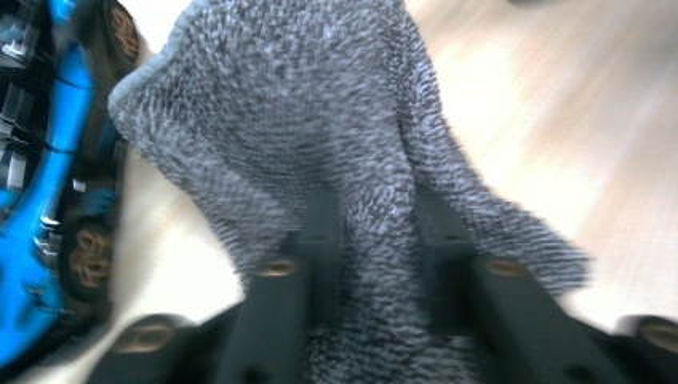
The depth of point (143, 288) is 4 inches.
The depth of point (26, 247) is 4 inches.
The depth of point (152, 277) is 4 inches.
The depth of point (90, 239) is 4 inches.
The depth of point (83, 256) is 4 inches.
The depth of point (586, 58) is 6 inches.
